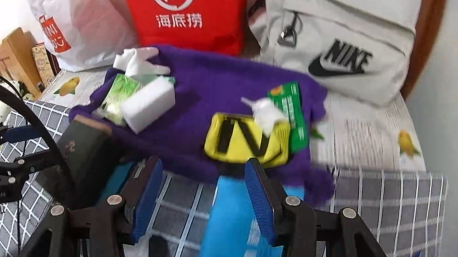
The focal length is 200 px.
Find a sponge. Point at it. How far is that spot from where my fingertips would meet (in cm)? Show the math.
Where the fingertips would meet: pixel (205, 165), depth ≈ 12.9 cm
Sponge: pixel (153, 100), depth ≈ 27.0 cm
Forward = object depth − fingertip depth = 27.0 − 12.9 = 14.1 cm
Right of the fingertips ≈ -7.0 cm
Down from the fingertips ≈ -5.1 cm
Straight-line distance = √(forward² + right² + down²) = √(14.1² + (-7.0)² + (-5.1)²) = 16.5 cm
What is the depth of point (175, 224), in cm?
20.5
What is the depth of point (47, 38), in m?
0.361
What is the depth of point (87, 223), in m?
0.064
